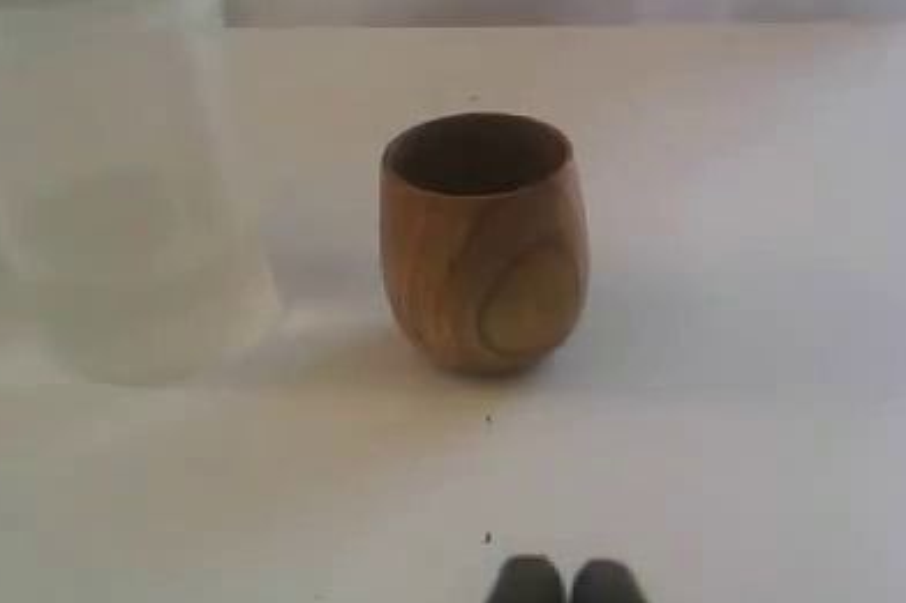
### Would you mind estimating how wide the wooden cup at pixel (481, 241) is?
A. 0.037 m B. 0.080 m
B. 0.080 m

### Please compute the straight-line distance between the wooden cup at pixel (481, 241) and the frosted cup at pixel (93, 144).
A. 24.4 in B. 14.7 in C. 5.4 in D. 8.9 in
C. 5.4 in

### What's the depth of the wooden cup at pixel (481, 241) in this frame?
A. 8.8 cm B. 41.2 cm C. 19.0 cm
B. 41.2 cm

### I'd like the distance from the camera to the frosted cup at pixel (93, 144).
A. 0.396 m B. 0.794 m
A. 0.396 m

